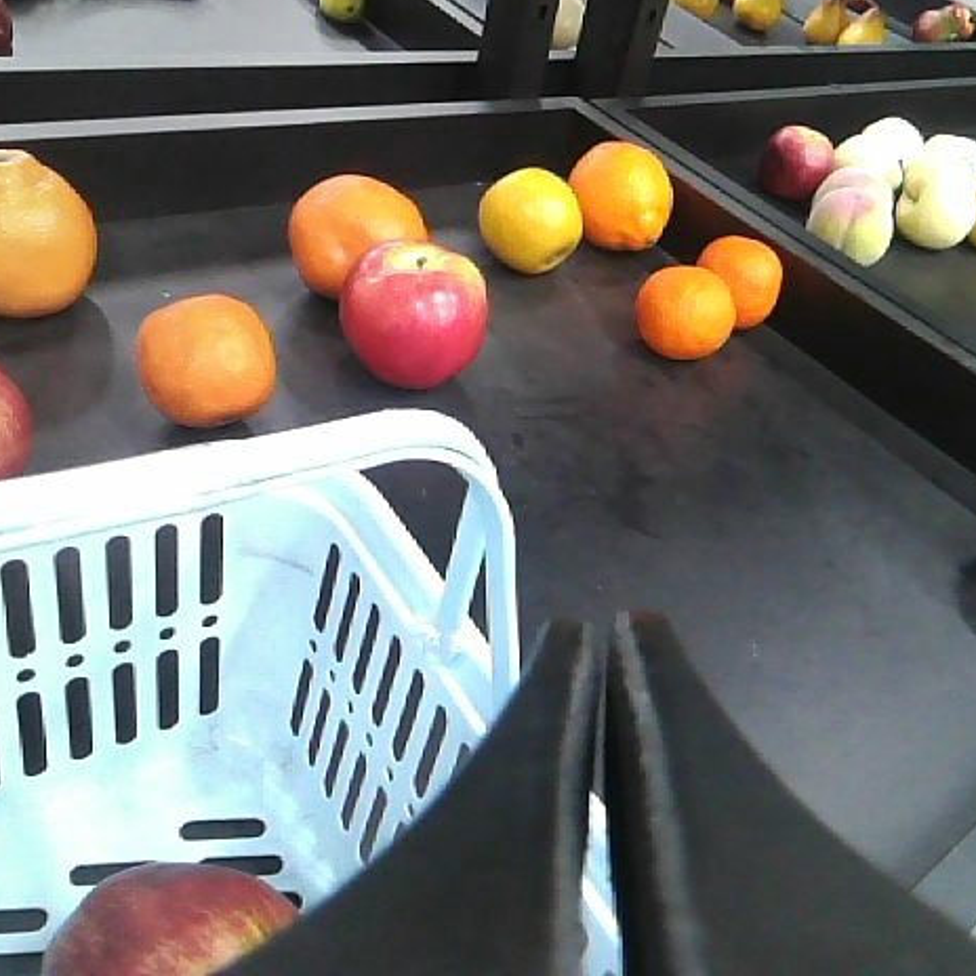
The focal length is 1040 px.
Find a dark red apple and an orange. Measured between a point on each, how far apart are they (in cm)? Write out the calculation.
Dark red apple: at (158, 918), depth: about 33.3 cm
Orange: at (205, 360), depth: about 57.2 cm
Gap across the image: about 20.7 cm
Depth gap = 57.2 - 33.3 = 23.9 cm
Distance = sqrt(gap across the image^2 + depth gap^2) = sqrt(20.7^2 + 23.9^2) = 31.6 cm
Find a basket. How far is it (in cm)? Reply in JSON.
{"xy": [219, 661], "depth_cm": 43.6}
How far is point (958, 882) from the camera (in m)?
0.417
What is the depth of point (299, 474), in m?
0.255
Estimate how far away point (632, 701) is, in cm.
9.5
